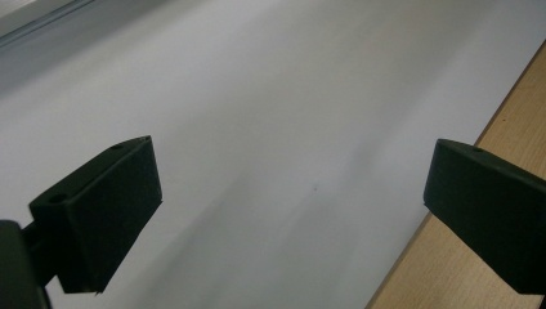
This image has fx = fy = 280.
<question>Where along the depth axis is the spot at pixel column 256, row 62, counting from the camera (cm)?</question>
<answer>That's 17.0 centimeters.</answer>
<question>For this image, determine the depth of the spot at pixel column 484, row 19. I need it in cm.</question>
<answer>Approximately 18.9 centimeters.</answer>
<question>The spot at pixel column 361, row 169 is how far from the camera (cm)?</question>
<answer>Its depth is about 13.5 centimeters.</answer>
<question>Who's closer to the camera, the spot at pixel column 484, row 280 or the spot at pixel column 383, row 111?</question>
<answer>Pretty sure it's the spot at pixel column 484, row 280.</answer>
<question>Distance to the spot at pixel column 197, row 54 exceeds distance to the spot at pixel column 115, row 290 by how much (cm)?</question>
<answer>The spot at pixel column 197, row 54 sits 6.3 centimeters further back.</answer>
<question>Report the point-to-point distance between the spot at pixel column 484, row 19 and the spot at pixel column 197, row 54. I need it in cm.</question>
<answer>It's about 19.4 centimeters.</answer>
